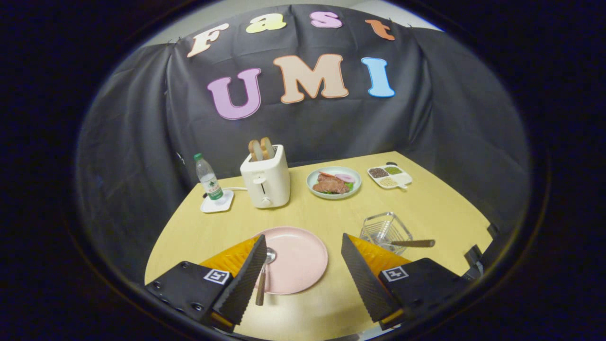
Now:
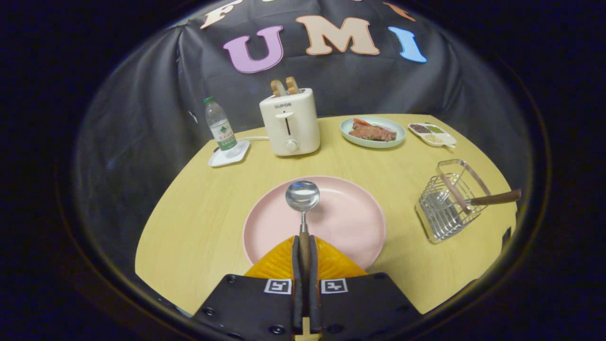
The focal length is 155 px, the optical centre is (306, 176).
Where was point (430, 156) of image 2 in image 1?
[381, 199]
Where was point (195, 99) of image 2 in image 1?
[182, 143]
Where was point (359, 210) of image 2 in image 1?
[314, 251]
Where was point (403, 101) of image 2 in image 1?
[369, 141]
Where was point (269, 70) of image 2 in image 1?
[249, 117]
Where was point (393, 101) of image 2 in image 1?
[359, 143]
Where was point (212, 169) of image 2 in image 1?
[204, 214]
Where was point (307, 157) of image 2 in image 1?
[280, 208]
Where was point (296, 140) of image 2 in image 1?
[270, 198]
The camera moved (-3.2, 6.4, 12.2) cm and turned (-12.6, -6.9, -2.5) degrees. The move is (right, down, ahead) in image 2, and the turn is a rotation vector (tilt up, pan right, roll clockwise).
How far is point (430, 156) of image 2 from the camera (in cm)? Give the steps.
In image 1: (381, 199)
Lens distortion: too large to triangulate
Depth by eye ≈ 32.0 cm
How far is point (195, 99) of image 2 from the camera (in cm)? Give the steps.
In image 1: (182, 143)
Lens distortion: too large to triangulate
Depth by eye ≈ 58.3 cm
